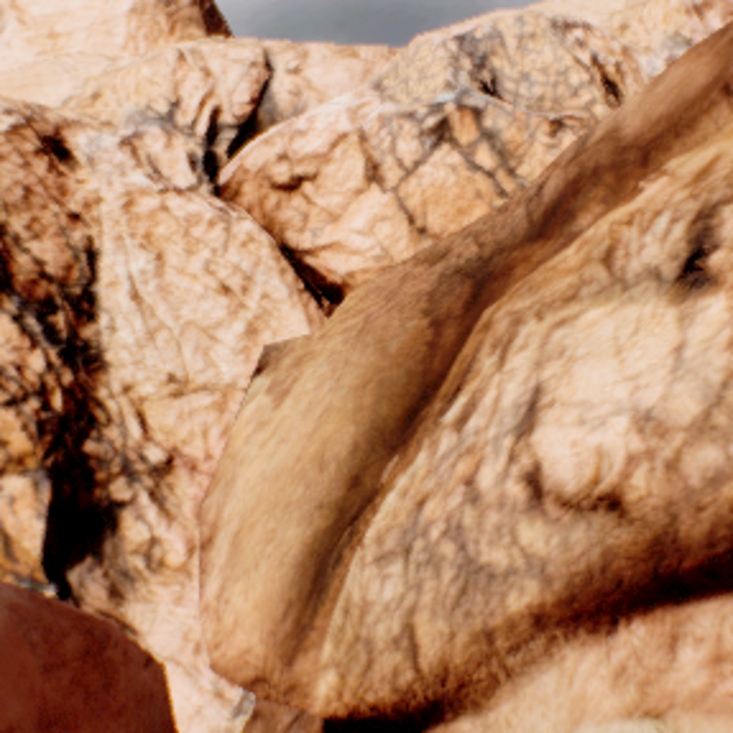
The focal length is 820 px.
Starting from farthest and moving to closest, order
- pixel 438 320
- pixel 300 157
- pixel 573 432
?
1. pixel 300 157
2. pixel 438 320
3. pixel 573 432

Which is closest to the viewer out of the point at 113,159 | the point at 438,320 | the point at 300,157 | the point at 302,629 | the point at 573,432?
the point at 573,432

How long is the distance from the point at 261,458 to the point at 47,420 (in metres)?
21.0

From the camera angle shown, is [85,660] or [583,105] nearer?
[85,660]

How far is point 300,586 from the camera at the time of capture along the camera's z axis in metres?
6.30

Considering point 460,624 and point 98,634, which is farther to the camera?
point 98,634

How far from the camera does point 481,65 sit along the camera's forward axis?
38.1 metres

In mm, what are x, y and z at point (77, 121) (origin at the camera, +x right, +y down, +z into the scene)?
(-12396, -10718, 35060)

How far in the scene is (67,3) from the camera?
63474mm

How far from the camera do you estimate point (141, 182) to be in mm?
33797

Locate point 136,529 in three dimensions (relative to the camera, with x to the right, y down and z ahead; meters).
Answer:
(-7.71, 5.36, 28.98)

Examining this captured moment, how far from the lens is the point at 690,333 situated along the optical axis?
4.76 m

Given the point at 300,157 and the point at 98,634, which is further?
the point at 300,157

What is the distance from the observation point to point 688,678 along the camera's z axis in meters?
5.23

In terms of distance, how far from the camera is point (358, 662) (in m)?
5.99

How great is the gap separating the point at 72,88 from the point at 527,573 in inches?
1543

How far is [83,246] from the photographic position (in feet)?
101

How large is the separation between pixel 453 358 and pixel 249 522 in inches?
88.3

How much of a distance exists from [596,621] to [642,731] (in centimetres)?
68

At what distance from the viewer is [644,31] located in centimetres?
4956

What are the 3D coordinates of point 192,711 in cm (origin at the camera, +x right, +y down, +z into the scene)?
(-482, 955, 2461)

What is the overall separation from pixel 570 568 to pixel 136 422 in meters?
26.2

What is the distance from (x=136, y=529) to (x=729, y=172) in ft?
83.6
